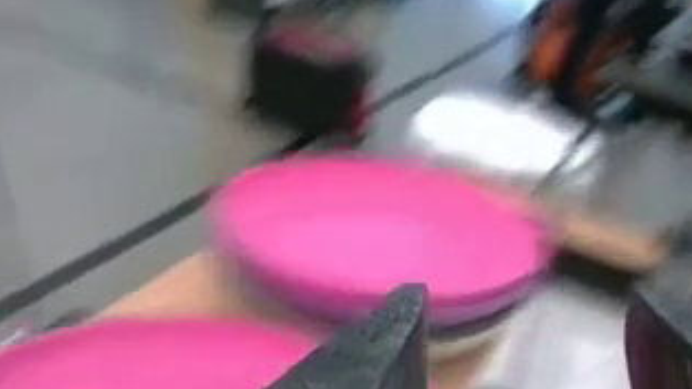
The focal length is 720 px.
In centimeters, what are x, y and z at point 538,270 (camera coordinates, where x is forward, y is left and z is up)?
(39.1, -10.8, -4.3)

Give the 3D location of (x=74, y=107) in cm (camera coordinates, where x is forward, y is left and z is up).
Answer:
(307.4, 106.7, 34.9)

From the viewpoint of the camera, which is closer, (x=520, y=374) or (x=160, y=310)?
(x=160, y=310)

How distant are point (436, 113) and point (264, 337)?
4.675 feet

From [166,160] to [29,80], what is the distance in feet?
2.81

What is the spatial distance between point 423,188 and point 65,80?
3.08 metres

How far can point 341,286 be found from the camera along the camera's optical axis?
0.36 m

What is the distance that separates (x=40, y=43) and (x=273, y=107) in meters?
1.36

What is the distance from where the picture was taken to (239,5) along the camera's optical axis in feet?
13.63

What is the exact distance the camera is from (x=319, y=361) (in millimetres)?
79

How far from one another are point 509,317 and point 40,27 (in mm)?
3827

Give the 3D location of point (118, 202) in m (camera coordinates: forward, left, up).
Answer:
(2.495, 0.730, -0.026)

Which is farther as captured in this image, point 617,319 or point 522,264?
point 617,319

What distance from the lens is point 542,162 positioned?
1.53 meters

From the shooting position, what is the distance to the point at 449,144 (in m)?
1.58

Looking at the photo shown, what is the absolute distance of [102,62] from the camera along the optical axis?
3.48 m

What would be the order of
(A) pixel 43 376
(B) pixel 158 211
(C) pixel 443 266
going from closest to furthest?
(A) pixel 43 376, (C) pixel 443 266, (B) pixel 158 211

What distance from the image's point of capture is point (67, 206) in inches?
96.48

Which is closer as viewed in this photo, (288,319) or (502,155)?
(288,319)

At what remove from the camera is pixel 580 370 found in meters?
0.62

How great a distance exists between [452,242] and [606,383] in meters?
0.27

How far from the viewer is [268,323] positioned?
380mm

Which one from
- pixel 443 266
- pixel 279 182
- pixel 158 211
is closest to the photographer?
pixel 443 266
